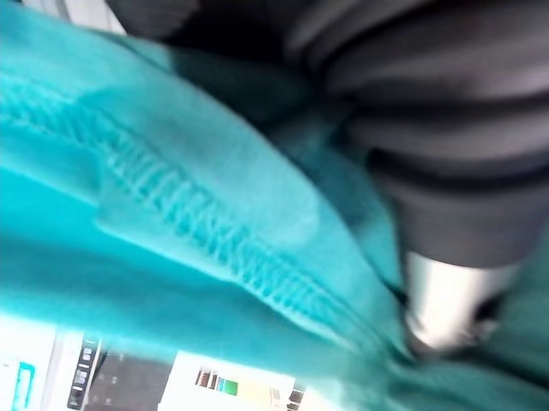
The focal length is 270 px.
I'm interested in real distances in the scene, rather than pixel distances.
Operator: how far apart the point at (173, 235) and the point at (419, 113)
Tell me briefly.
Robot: Just about 7 cm.
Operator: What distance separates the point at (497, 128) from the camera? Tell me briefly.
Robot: Depth: 6 cm.
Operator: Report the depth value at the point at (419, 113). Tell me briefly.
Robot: 7 cm from the camera.
